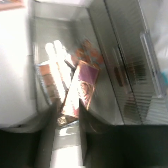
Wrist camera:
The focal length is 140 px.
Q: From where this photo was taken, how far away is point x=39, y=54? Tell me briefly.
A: The range from the camera to point x=39, y=54 is 0.260 m.
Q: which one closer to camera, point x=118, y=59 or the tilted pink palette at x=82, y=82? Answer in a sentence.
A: Of point x=118, y=59 and the tilted pink palette at x=82, y=82, the one in front from the camera's view is point x=118, y=59.
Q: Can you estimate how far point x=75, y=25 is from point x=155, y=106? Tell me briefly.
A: Between point x=155, y=106 and point x=75, y=25, the distance is 0.217 m.
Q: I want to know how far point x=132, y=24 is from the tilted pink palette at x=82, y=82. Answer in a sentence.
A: From point x=132, y=24 to the tilted pink palette at x=82, y=82 it is 0.133 m.
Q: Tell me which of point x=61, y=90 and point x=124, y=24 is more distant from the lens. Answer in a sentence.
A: Of the pair point x=61, y=90 and point x=124, y=24, the one farther out is point x=61, y=90.
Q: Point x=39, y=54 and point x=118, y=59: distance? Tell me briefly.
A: The Euclidean distance from point x=39, y=54 to point x=118, y=59 measures 0.149 m.
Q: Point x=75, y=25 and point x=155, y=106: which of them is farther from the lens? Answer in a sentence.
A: Of point x=75, y=25 and point x=155, y=106, the more remote from the camera is point x=75, y=25.
